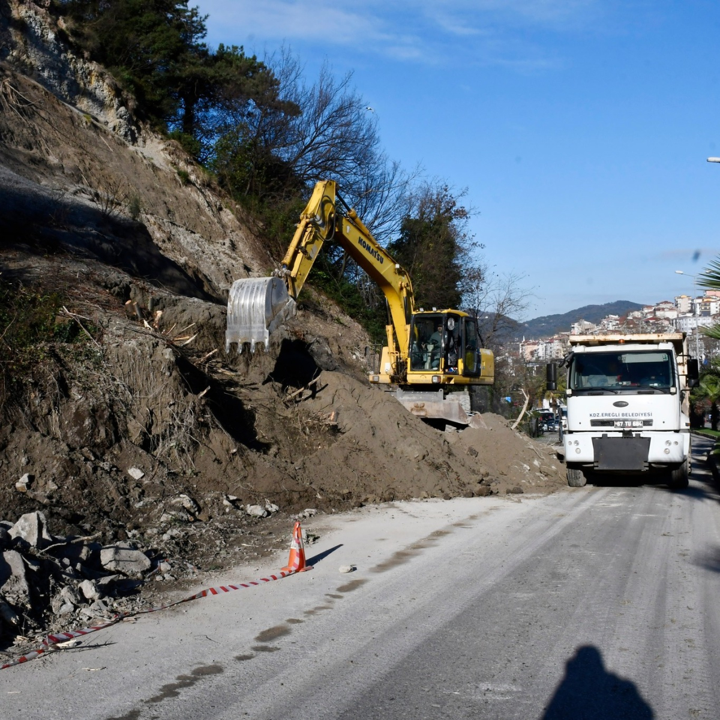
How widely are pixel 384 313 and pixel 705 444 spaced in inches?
584

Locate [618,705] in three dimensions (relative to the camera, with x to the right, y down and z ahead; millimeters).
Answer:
(1598, 2135, 4656)

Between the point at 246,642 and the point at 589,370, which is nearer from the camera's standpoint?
the point at 246,642

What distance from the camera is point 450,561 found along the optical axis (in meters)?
8.48

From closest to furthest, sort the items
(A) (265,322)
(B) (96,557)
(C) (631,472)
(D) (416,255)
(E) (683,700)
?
(E) (683,700) → (B) (96,557) → (A) (265,322) → (C) (631,472) → (D) (416,255)

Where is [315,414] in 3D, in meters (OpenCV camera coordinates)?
(-0.85, 1.05, 14.38)

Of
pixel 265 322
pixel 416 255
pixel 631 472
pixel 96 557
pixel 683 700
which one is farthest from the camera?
pixel 416 255

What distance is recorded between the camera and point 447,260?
124 ft

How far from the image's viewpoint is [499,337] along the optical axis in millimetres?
43000

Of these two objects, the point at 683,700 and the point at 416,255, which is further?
the point at 416,255

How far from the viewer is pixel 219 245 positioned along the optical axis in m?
25.3

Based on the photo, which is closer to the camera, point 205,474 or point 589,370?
point 205,474

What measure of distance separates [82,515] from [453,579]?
4355 millimetres

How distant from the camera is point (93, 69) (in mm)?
25375

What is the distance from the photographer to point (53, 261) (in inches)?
552

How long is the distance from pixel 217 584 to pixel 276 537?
2086 millimetres

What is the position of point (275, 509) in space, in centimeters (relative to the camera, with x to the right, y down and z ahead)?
(-120, 213, 1077)

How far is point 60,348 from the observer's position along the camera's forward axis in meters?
10.8

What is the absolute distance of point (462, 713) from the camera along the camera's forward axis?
455 cm

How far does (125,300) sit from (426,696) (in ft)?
36.2

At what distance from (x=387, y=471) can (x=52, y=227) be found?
342 inches

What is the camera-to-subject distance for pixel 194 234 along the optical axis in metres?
24.2

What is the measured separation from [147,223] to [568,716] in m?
20.1
